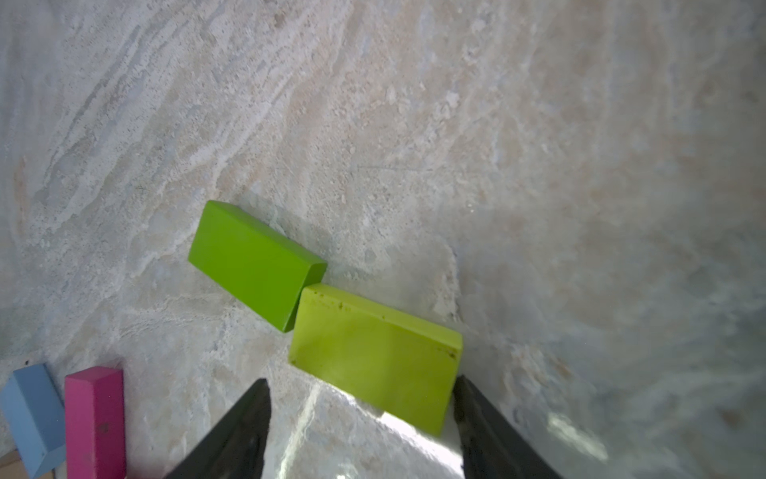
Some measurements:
Prompt: How much should the hand move up or down, in its own frame, to line up with the lime block near (374,356)? (Unit: centimeters) Roughly is fine. Leave out the unit. Count up as positive.
Response: 1

Prompt: From the hand camera, give the green block near (252,264)'s vertical offset from the gripper centerline. (Unit: centimeters) Roughly is fine. Leave out the unit. Use signs: + is up.
Response: 3

Prompt: left/right distance from the fingertips to the green block near (252,264)
(Unit: centimeters) Roughly is fine. Leave out the unit. Count right as positive.
Response: -5

Prompt: Distance from the jaw tips to the green block near (252,264) along the approach axis? (Unit: centimeters) Roughly is fine. Leave out the unit.
Response: 3

